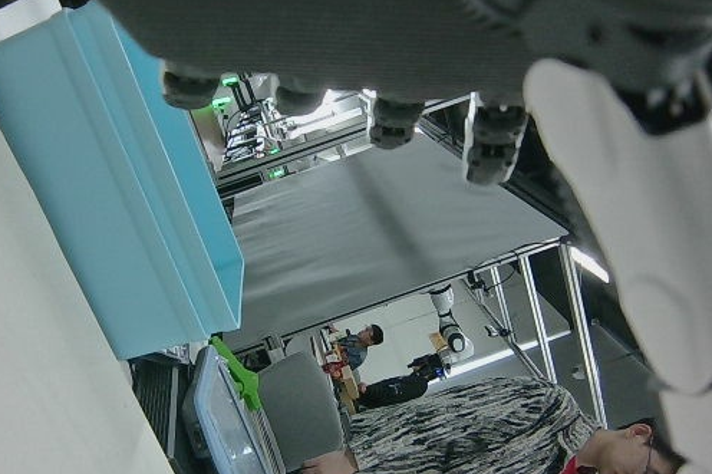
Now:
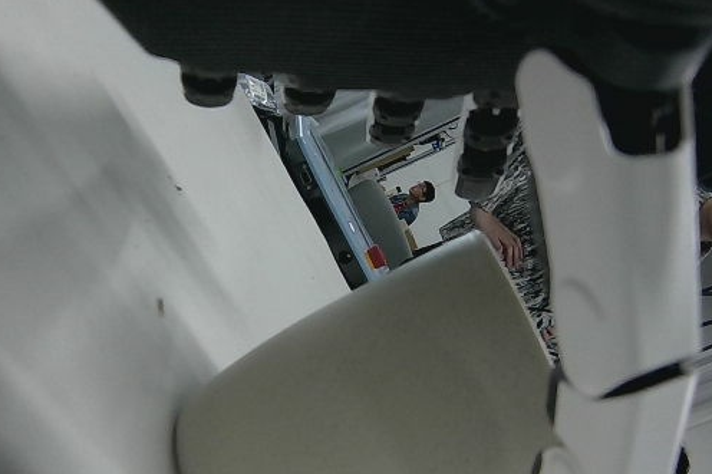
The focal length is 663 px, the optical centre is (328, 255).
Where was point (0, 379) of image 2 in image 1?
out of view
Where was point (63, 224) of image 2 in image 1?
out of view
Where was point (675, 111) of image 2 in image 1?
on the gripper
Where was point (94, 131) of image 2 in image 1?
out of view
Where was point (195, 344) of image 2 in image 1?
out of view
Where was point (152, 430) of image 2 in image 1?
out of view
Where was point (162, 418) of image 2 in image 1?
out of view
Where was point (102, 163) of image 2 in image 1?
out of view
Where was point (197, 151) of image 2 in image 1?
out of view
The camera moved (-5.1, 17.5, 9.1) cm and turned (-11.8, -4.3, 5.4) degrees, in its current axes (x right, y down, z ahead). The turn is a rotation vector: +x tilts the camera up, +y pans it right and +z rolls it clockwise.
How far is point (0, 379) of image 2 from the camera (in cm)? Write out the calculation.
Match in image 1: out of view, so can't triangulate
Depth ≈ 13.7 cm
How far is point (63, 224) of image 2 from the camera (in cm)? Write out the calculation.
Match in image 1: out of view, so can't triangulate
Depth ≈ 18.7 cm
